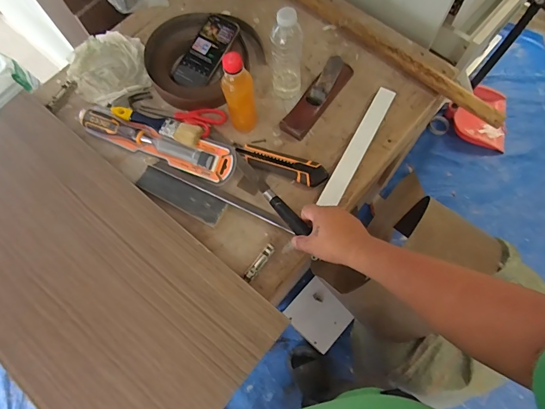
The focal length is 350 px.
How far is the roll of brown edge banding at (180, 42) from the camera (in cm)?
73.1
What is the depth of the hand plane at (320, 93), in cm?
68.6
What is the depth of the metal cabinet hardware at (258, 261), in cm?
58.9
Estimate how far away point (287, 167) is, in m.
0.647
